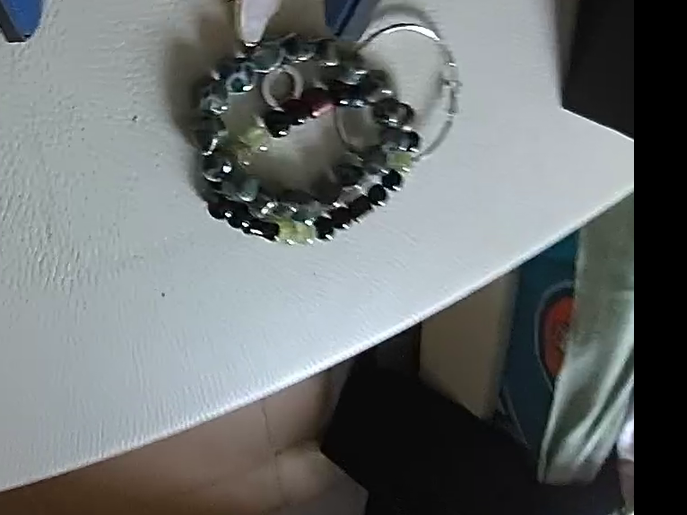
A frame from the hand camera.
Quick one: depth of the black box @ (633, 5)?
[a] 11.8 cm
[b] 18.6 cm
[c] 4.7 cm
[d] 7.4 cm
[b] 18.6 cm
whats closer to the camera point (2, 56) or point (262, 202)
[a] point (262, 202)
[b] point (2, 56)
[b] point (2, 56)
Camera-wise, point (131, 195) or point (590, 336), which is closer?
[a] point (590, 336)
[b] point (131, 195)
[b] point (131, 195)
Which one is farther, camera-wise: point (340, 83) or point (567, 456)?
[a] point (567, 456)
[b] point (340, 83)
[a] point (567, 456)
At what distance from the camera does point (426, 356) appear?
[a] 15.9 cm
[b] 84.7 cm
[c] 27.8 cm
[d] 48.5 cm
[b] 84.7 cm
